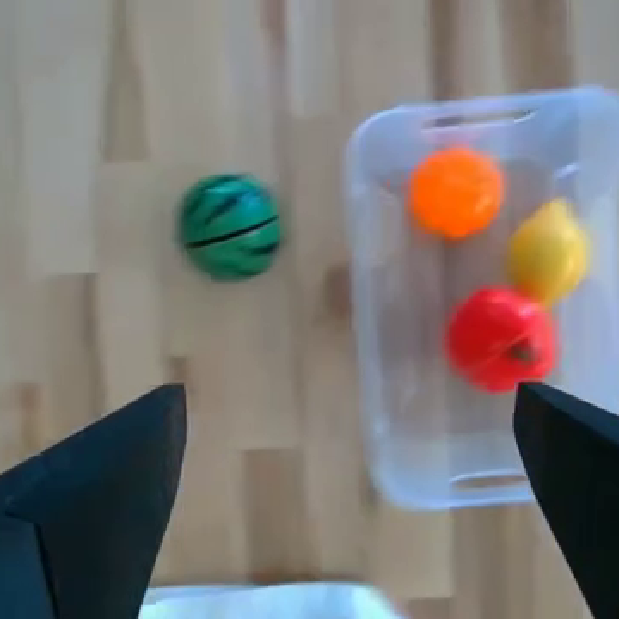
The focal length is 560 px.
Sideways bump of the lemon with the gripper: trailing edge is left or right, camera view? left
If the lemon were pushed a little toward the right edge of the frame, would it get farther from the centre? yes
